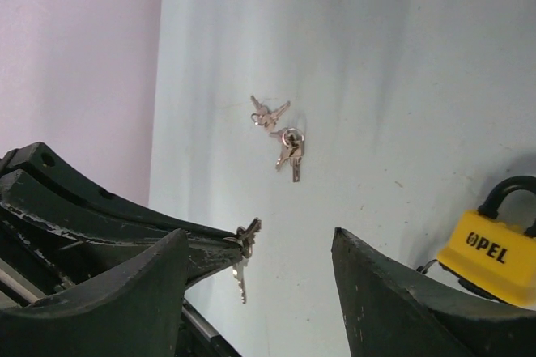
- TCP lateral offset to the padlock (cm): 12 right
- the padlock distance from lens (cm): 18
